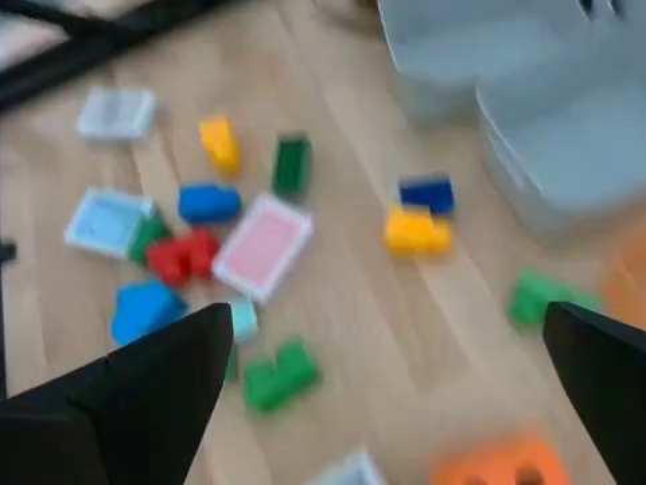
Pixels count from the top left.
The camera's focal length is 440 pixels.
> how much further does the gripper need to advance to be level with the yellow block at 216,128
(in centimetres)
38.8
